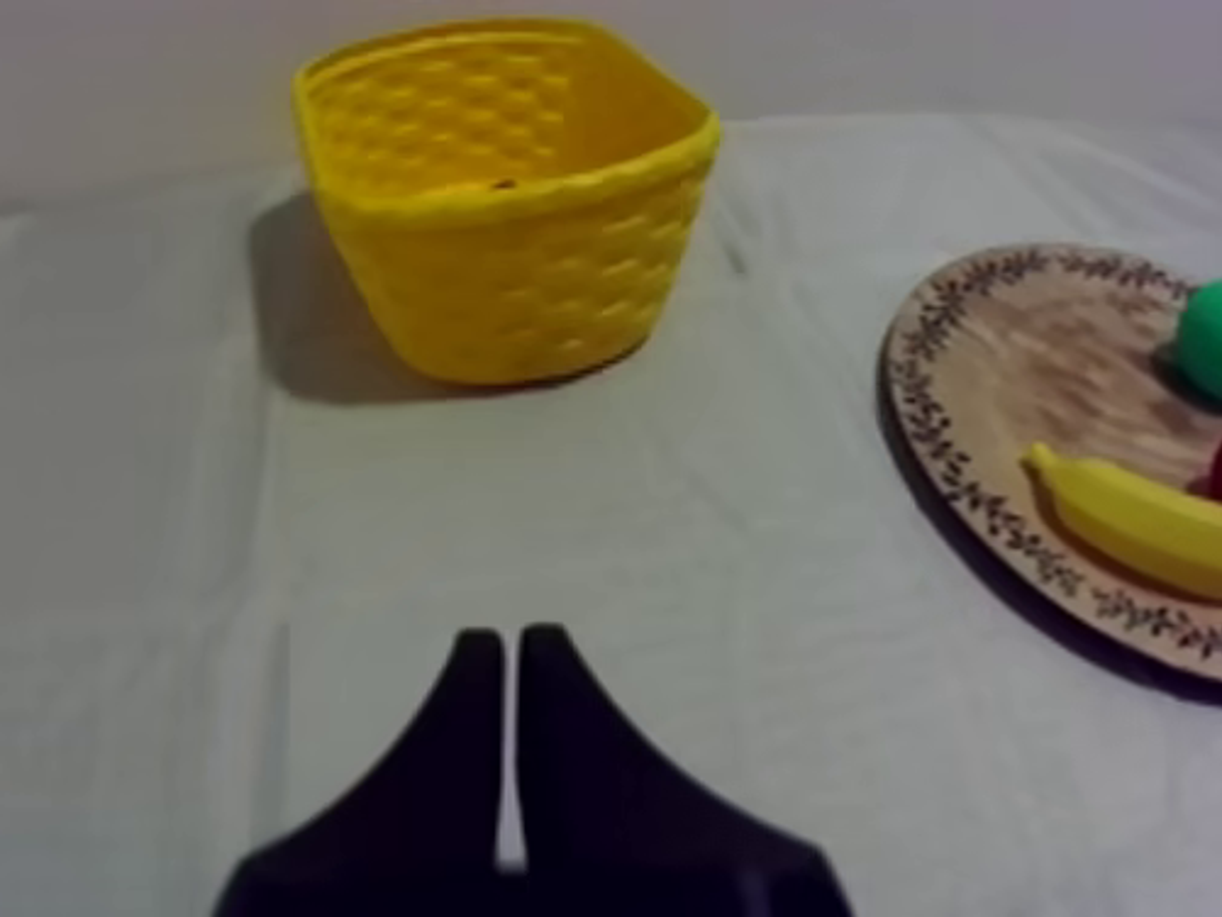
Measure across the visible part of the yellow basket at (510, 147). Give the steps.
Physical size ≈ 17.2 cm
Opposite edges: (333, 234), (713, 157)
Size in pixels = √((713 - 333)² + (234 - 157)²) = 388 px
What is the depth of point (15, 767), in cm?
31.9
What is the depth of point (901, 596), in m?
0.348
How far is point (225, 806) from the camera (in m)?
0.306
